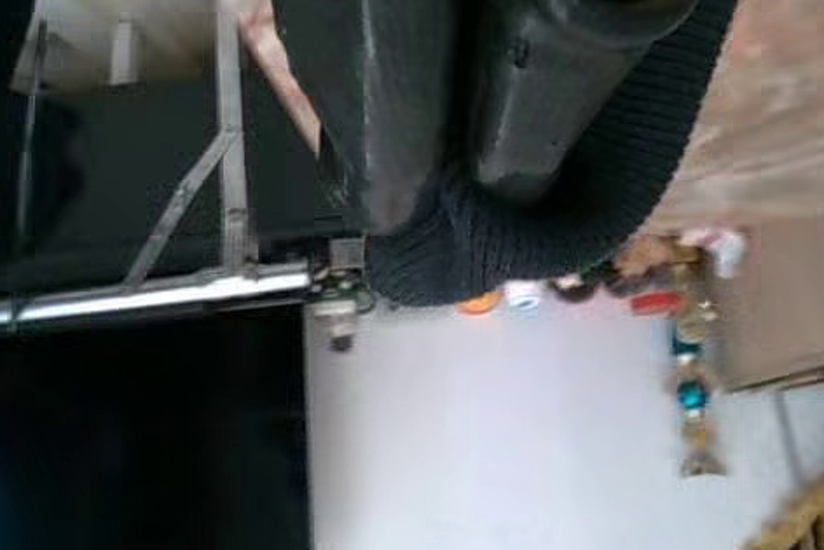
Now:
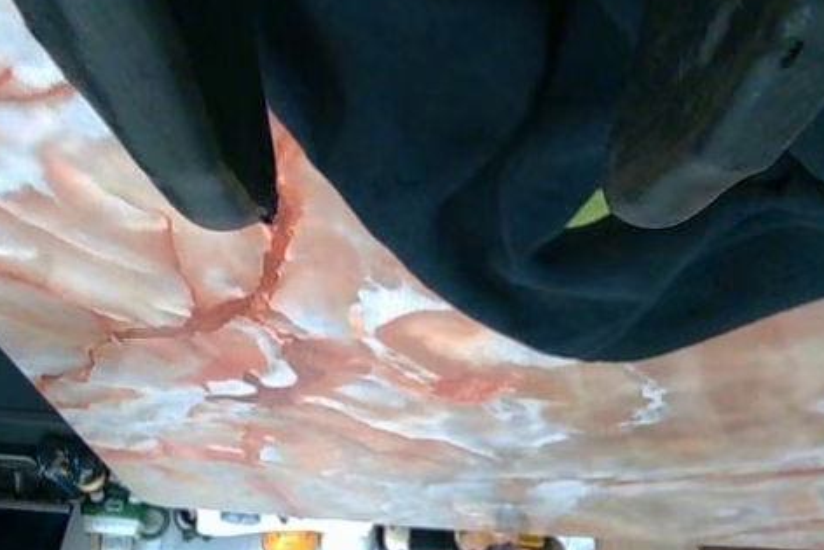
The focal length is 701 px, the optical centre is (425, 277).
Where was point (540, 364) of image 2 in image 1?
hidden
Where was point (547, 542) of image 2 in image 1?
[700, 254]
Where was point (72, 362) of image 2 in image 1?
hidden
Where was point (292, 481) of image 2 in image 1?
hidden
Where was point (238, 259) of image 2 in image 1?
hidden
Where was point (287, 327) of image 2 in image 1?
hidden
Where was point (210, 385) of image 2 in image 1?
hidden
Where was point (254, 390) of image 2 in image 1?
hidden
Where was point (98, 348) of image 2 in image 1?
hidden
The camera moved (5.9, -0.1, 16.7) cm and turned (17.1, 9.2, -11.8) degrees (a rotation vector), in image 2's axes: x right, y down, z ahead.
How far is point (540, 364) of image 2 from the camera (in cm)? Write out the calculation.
Match in image 1: hidden, so can't triangulate
Estimated depth ≈ 34.6 cm
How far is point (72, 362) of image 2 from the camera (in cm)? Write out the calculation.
Match in image 1: hidden, so can't triangulate
Estimated depth ≈ 36.7 cm
